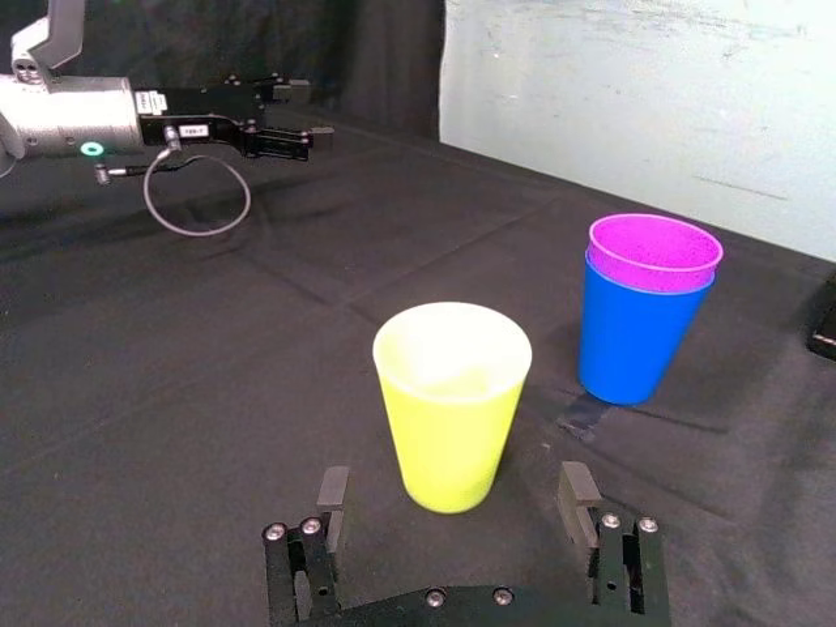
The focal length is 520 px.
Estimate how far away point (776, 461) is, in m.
0.262
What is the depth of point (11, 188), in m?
0.573
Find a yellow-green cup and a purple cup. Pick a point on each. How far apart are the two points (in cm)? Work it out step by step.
Yellow-green cup: pixel (451, 359), depth ≈ 23.9 cm
Purple cup: pixel (643, 251), depth ≈ 29.0 cm
Offset across the image ≈ 12.5 cm
Depth offset = 29.0 - 23.9 = 5.1 cm
Total distance = √(offset across the image² + depth offset²) = √(12.5² + 5.1²) = 13.5 cm
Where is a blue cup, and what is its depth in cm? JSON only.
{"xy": [634, 329], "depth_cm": 25.8}
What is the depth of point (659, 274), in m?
0.236
